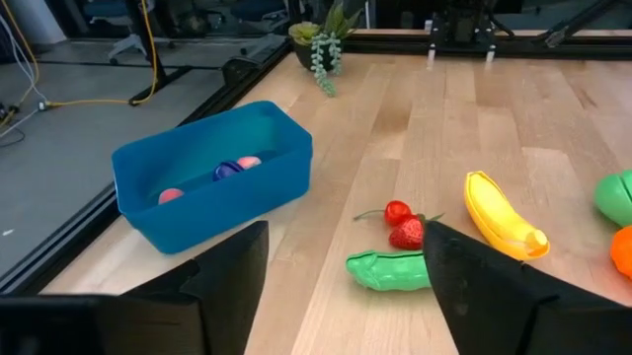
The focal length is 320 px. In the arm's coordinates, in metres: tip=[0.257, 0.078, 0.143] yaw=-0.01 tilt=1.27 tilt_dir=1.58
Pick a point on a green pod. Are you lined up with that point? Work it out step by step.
Green pod: pixel (388, 270)
Going straight down, the gripper lands: below the image
Gap right in the image ≈ 0.033 m
Gap up in the image ≈ 0.075 m
Image right, in the arm's axes = (cos(yaw), sin(yaw)) = (cos(-0.01), sin(-0.01)) = (1.000, -0.010)
Image up, in the arm's axes = (-sin(yaw), cos(yaw)) = (0.010, 1.000)
Move = gap right · image right + gap up · image up = 0.033 · (1.000, -0.010) + 0.075 · (0.010, 1.000) = (0.034, 0.075) m
Goal = tip + move = (0.257, 0.078) + (0.034, 0.075) = (0.291, 0.153) m
Length of the move = √(0.034² + 0.075²) = 0.082 m
Lined up (within 0.02 m)? 0.082 ≥ 0.02, so no
